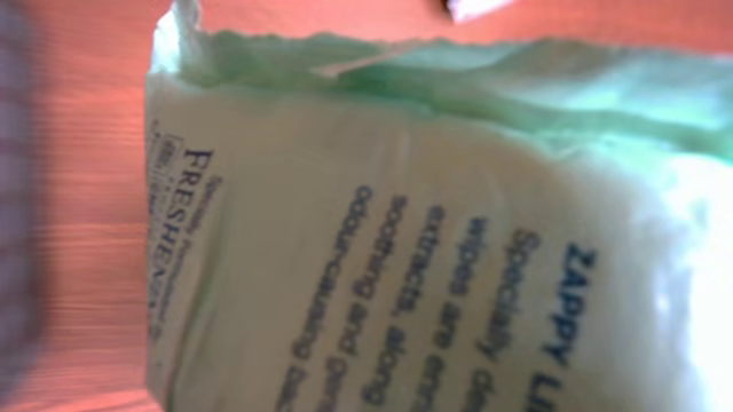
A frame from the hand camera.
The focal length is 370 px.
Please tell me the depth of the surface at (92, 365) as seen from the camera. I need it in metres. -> About 0.339 metres.
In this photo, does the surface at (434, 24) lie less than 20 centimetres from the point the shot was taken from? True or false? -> false
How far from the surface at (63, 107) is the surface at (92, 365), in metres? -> That's roughly 0.233 metres.
